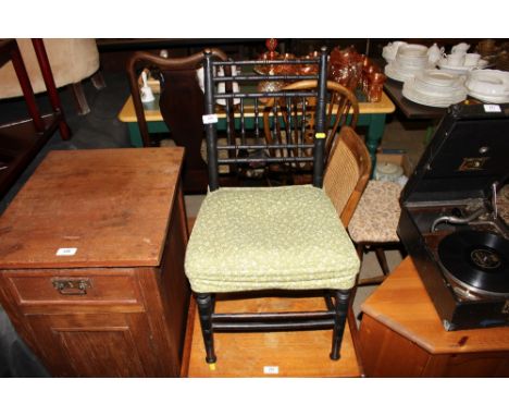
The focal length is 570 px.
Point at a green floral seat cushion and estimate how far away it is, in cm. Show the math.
Pixel: (270, 242)
Opposite edges: (189, 240), (350, 242)
Span in pixels = sqrt((350 - 189)^2 + (242 - 240)^2) = 161 px
Actual span: about 42.8 cm
Distance = focal length * actual span / span in pixels = 570 * 42.8 / 161 = 151.5 cm
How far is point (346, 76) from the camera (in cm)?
230.7
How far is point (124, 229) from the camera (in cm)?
153.9
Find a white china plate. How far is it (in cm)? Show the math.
Pixel: (430, 98)
Opposite edges: (402, 92), (462, 100)
Span in pixels = sqrt((462 - 402)^2 + (100 - 92)^2) = 61 px
Actual span: about 22.9 cm
Distance = focal length * actual span / span in pixels = 570 * 22.9 / 61 = 214.0 cm
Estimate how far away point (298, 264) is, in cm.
148.3
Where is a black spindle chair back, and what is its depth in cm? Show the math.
Pixel: (255, 109)
Opposite edges: (203, 119), (325, 113)
Span in pixels = sqrt((325 - 203)^2 + (119 - 113)^2) = 122 px
Actual span: about 37.4 cm
Distance = focal length * actual span / span in pixels = 570 * 37.4 / 122 = 174.7 cm
